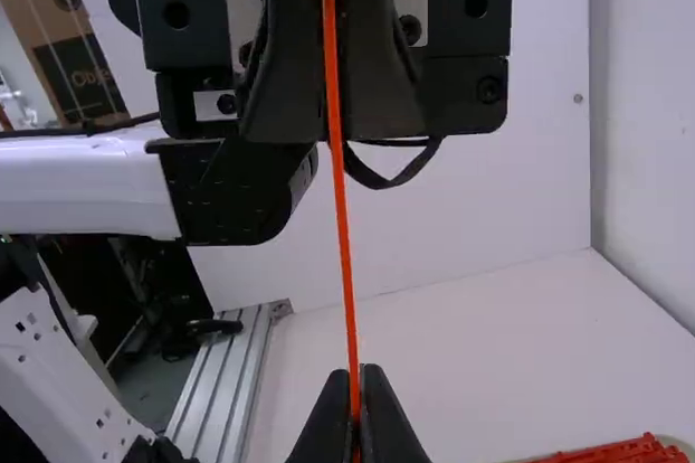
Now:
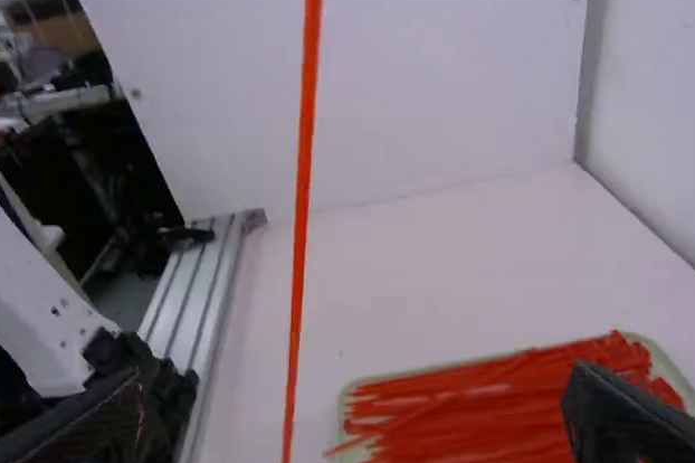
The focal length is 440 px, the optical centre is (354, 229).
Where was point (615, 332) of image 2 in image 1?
[648, 435]
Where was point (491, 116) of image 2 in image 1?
[506, 209]
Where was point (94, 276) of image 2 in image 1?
[119, 357]
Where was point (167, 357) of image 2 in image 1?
[195, 456]
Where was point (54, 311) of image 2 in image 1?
[98, 422]
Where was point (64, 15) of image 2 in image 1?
[111, 113]
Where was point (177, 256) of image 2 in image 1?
[206, 347]
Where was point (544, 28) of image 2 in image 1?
[551, 129]
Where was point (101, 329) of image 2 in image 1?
[138, 437]
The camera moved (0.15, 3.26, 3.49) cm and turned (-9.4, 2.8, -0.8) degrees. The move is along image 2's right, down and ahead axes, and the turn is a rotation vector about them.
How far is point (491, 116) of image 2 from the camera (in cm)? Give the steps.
Match in image 1: (506, 209)
Lens distortion: small
Corrected for the turn = (506, 209) rotated by (9.4, -2.8, 0.8) degrees = (486, 138)
Shift in y = 138 - 116 = 22 px
Pixels from centre = 138 - 229 = -91 px
Depth = (focal length × move down - pixels from centre × move ahead) / shift = (440 × 3.26 - (-91) × 3.49) / 22 = (1434.4 - (-317.59)) / 22 = 1751.99 / 22 = 79.6 cm
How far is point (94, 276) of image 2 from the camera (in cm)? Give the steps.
Match in image 1: (119, 357)
Lens distortion: small
Corrected for the turn = (119, 357) rotated by (9.4, -2.8, 0.8) degrees = (98, 281)
Shift in y = 281 - 276 = 5 px, too small to triangulate
Estimated depth ≈ 206.9 cm
